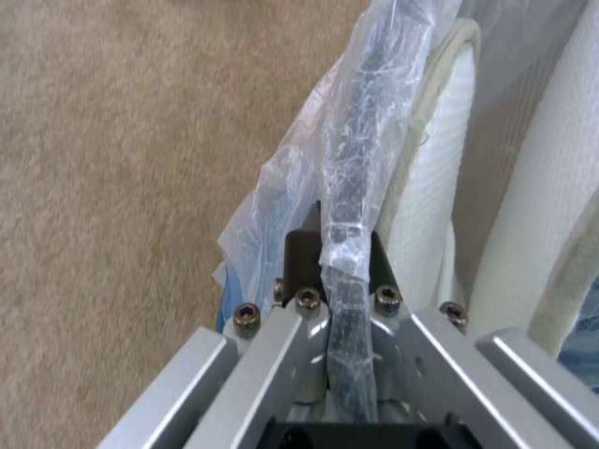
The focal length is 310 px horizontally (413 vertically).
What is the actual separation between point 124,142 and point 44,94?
11.3 cm

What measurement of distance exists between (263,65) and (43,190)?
0.29 m

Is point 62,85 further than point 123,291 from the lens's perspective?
Yes

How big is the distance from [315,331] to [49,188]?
398 millimetres

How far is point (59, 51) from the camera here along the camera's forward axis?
395mm

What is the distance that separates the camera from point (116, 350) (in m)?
0.32

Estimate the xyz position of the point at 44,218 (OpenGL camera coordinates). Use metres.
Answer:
(-0.290, 0.008, -0.343)

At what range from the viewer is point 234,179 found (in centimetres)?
38.3

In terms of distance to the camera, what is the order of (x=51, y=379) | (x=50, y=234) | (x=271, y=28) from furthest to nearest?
(x=271, y=28)
(x=50, y=234)
(x=51, y=379)

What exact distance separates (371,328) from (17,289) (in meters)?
0.40

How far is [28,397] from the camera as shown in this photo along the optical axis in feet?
0.98

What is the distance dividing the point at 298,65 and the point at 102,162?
0.897 ft

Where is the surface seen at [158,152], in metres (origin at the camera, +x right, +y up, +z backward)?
(-0.176, 0.071, -0.379)

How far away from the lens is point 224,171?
38.4 cm

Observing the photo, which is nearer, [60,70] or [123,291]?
[123,291]

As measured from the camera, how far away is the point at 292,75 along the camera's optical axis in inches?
17.00

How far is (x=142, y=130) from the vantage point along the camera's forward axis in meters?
0.38

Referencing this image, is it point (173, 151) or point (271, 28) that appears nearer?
point (173, 151)

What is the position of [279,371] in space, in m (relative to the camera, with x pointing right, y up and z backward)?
(-0.005, -0.026, -0.074)

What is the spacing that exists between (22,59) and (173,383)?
49.3cm

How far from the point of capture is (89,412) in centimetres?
30.4

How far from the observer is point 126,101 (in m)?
0.39

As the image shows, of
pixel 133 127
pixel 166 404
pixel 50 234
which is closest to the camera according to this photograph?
pixel 166 404
